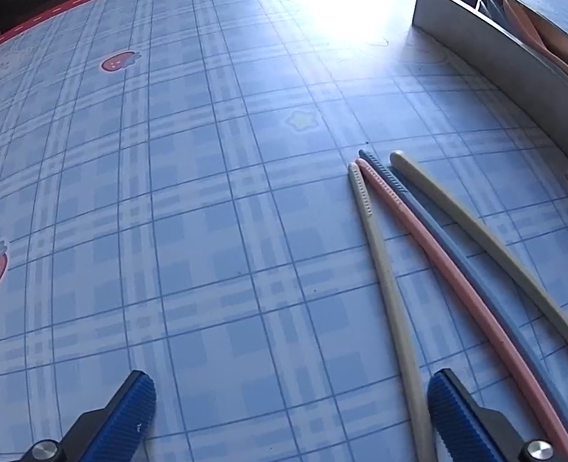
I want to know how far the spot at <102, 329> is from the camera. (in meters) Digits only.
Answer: 0.122
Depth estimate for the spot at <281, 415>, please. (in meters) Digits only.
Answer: 0.107
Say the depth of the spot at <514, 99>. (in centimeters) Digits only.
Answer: 18.7
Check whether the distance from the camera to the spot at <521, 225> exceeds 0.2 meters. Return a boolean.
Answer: false
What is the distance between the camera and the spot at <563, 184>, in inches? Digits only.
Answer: 6.1
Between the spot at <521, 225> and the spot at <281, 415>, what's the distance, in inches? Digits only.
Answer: 5.2
